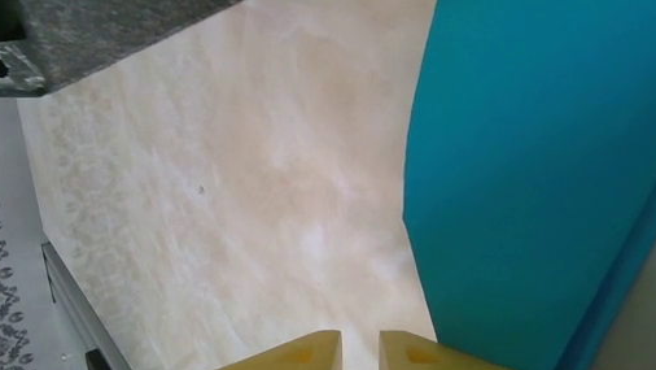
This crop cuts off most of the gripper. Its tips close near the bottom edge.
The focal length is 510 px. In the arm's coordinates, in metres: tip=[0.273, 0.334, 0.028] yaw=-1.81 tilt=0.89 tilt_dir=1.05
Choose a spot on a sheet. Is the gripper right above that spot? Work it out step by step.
Sheet: pixel (565, 104)
Where the gripper would land: (431, 318)
Gap right in the image ~ 0.027 m
Gap up in the image ~ 0.047 m
Image right, in the arm's axes = (cos(yaw), sin(yaw)) = (cos(-1.81), sin(-1.81)) = (-0.237, -0.972)
Image up, in the arm's axes = (-sin(yaw), cos(yaw)) = (0.972, -0.237)
Move = gap right * image right + gap up * image up = 0.027 * (-0.237, -0.972) + 0.047 * (0.972, -0.237) = (0.039, -0.037) m
Goal = tip + move = (0.273, 0.334) + (0.039, -0.037) = (0.312, 0.297) m
Distance to move = sqrt(0.039**2 + (-0.037)**2) = 0.054 m
Lined up (within 0.02 m)? 0.054 >= 0.02, so no
